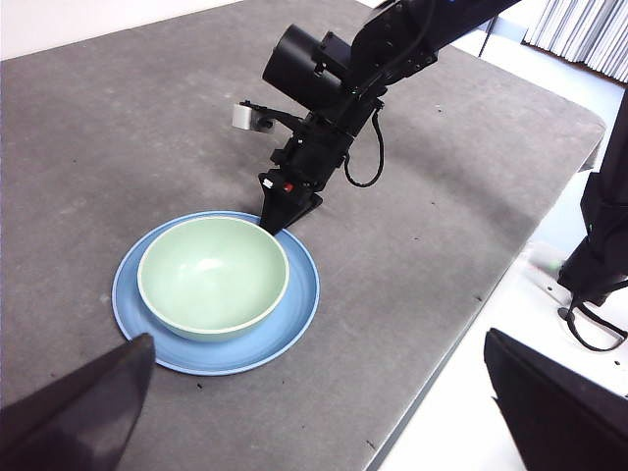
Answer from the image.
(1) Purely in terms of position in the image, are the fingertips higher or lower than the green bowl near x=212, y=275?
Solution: In the image, the fingertips appear lower than the green bowl near x=212, y=275.
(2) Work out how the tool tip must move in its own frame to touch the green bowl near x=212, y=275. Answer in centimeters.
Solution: It's 11.8 cm to the left, 13.6 cm down and 32.9 cm forward.
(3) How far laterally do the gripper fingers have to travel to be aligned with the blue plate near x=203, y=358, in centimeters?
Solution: It comes to 11.0 cm to the left.
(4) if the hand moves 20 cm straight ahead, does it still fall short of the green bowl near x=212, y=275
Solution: yes
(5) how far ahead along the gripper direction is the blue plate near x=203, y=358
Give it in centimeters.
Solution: Approx. 24.2 cm.
